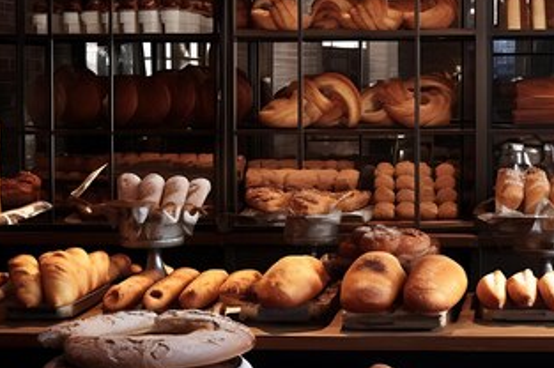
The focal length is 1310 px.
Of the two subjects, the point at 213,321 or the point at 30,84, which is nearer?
the point at 213,321

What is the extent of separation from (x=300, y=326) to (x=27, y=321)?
64 centimetres

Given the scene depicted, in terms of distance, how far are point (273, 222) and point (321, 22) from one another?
1392mm

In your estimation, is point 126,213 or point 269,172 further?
point 269,172

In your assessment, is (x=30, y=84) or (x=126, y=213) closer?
(x=126, y=213)

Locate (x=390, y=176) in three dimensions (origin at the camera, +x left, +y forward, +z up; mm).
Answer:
(-464, 5355, 33)

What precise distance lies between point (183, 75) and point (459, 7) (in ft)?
4.01

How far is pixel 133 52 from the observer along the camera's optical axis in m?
6.01

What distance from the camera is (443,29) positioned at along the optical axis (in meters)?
5.29

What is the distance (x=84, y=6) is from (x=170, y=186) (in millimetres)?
2245

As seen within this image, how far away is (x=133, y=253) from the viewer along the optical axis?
491 cm

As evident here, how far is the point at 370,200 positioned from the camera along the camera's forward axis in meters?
5.37

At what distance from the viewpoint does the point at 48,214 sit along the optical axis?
5.50m

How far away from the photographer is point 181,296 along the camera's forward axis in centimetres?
316

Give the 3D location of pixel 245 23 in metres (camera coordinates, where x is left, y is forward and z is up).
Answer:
(0.13, 5.42, 0.66)

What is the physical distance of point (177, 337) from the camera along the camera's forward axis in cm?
226

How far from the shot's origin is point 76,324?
242 centimetres

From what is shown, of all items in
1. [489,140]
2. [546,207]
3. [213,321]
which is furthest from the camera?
[489,140]

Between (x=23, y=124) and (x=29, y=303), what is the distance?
2.46 meters

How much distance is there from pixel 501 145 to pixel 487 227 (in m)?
2.09

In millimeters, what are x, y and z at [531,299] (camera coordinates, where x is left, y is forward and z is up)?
(-595, 3028, -272)

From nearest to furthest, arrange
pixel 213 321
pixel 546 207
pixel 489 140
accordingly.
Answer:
pixel 213 321, pixel 546 207, pixel 489 140

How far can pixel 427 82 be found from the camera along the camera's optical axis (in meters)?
5.37
